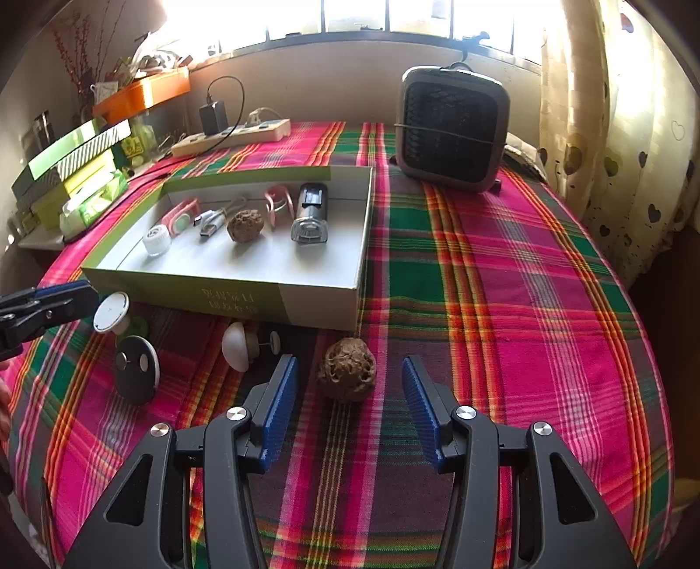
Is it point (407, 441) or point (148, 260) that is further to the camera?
point (148, 260)

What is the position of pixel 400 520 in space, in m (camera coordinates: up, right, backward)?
(-0.098, 0.022, -0.084)

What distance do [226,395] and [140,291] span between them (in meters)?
0.102

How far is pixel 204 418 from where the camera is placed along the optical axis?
115 mm

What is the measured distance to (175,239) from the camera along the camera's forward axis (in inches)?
8.53

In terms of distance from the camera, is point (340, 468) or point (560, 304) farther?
point (560, 304)

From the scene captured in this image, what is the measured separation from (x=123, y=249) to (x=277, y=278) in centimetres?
18.1

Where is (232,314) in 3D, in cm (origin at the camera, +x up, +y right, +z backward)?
(-1.3, -7.0, -15.2)

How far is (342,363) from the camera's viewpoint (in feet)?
0.364

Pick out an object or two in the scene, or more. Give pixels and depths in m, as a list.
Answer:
- grey heater (451,131): 0.216 m
- loose walnut (347,370): 0.109 m
- small white jar (156,240): 0.190 m
- open box (320,307): 0.135 m
- power strip (234,136): 0.396 m
- pink-edged clip (182,219): 0.219 m

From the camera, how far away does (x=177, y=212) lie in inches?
8.53

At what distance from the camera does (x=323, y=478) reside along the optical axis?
0.099 meters

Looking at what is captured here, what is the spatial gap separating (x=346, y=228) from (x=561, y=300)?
18.3cm

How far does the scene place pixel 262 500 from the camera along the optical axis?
9.1 centimetres

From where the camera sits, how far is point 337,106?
0.505 m

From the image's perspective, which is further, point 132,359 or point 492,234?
point 492,234

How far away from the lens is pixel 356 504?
91 millimetres
